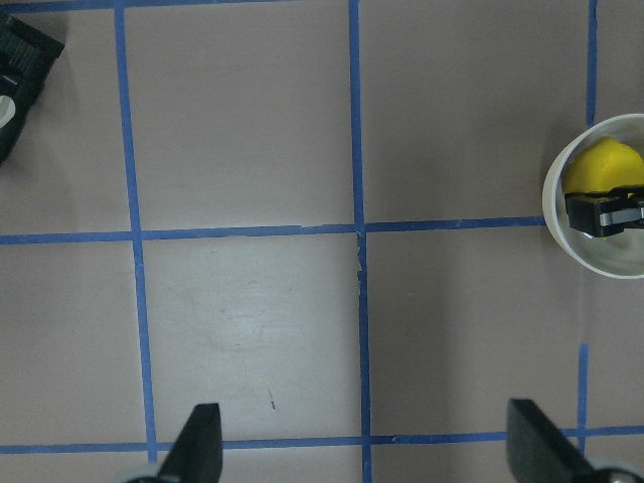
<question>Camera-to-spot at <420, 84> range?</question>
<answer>Seen from the camera, the spot at <420, 84> lies at a depth of 478 millimetres.</answer>
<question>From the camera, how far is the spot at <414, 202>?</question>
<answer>The photo places the spot at <414, 202> at a depth of 499 millimetres.</answer>
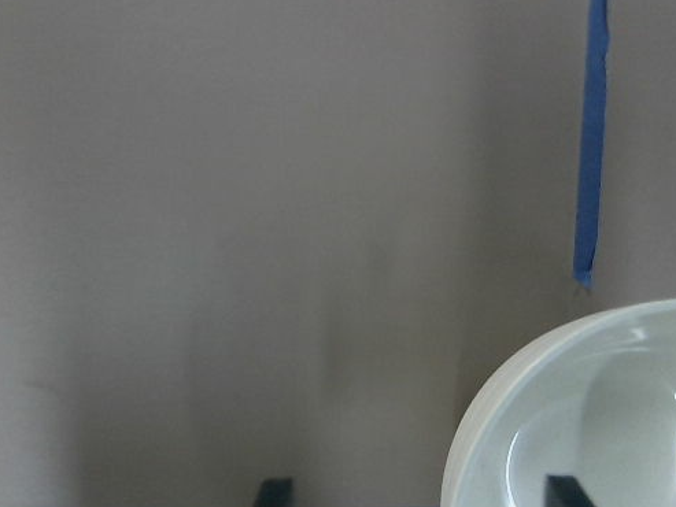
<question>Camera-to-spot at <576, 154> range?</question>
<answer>Seen from the camera, the spot at <576, 154> lies at a depth of 252 millimetres.</answer>
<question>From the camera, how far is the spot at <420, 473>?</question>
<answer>The photo places the spot at <420, 473> at a depth of 260 millimetres.</answer>
